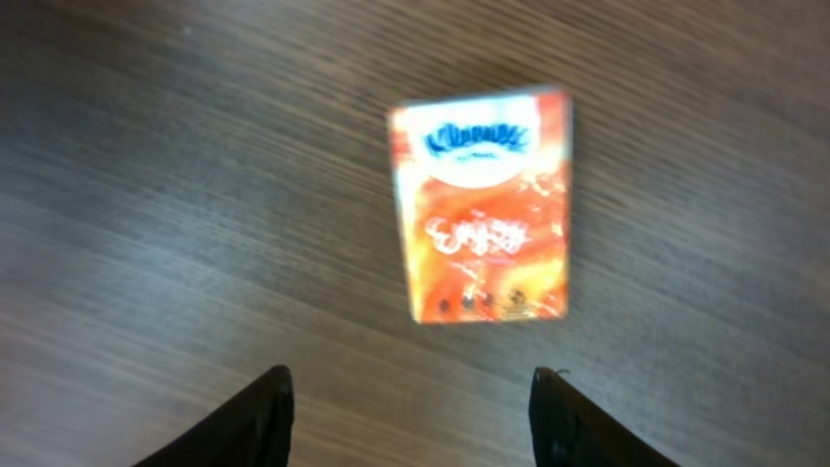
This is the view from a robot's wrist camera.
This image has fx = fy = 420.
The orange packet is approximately 0.053 m in width.
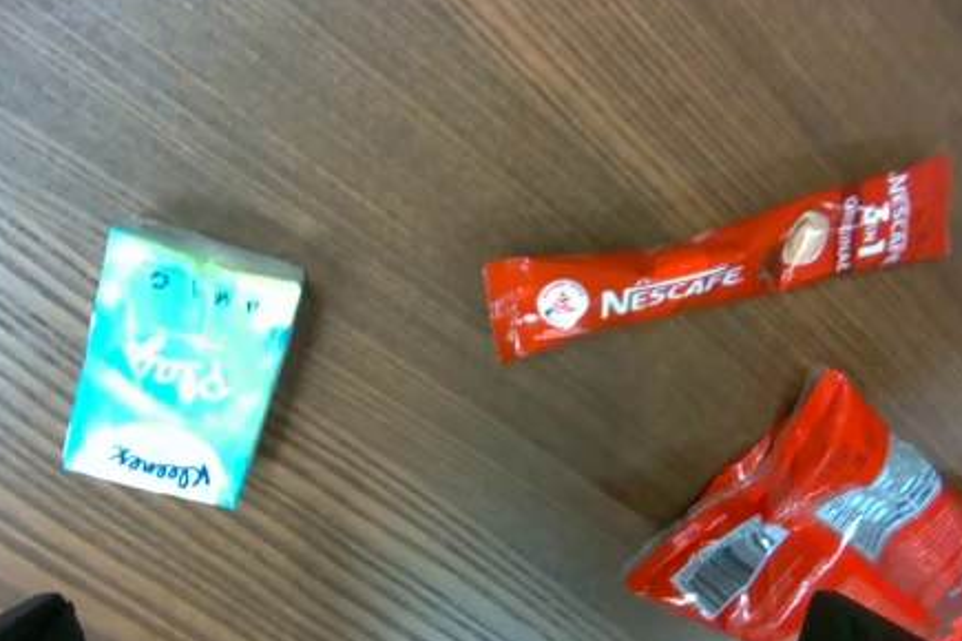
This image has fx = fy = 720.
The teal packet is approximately 0.050 m in width.
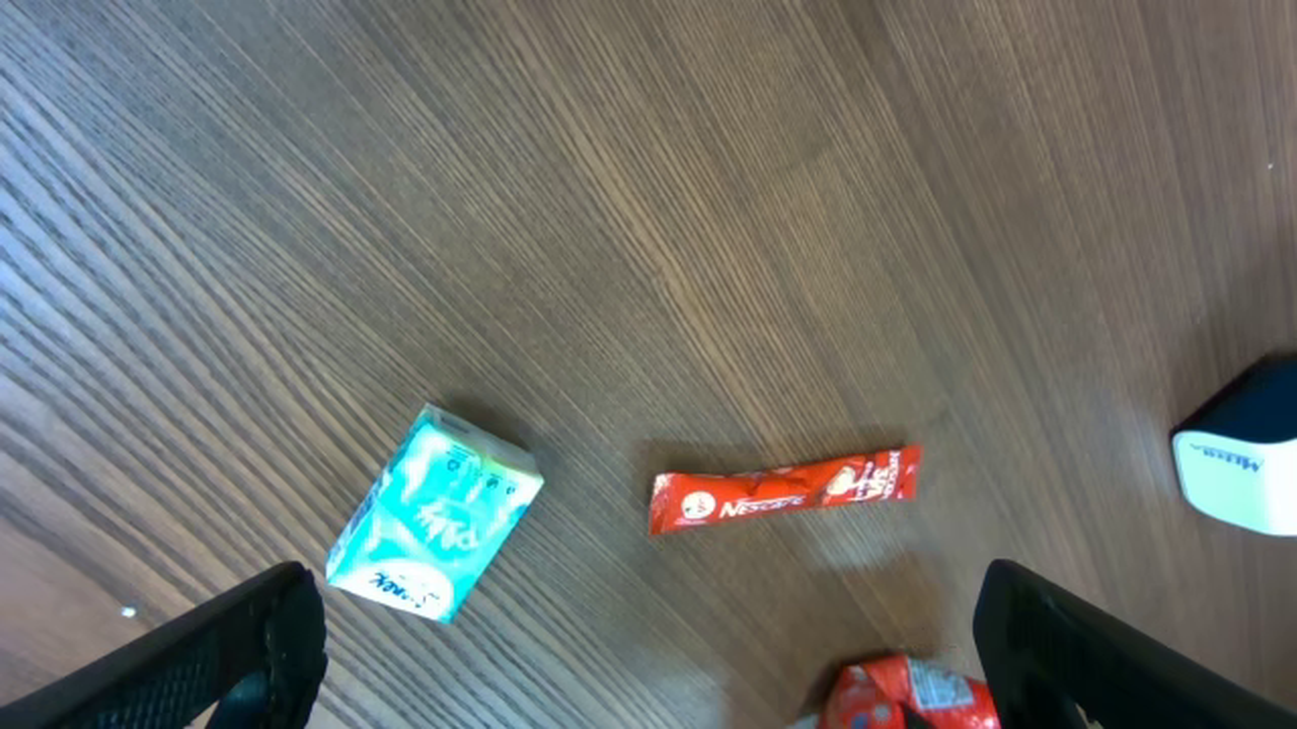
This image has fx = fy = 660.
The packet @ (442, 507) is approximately 0.052 m in width.
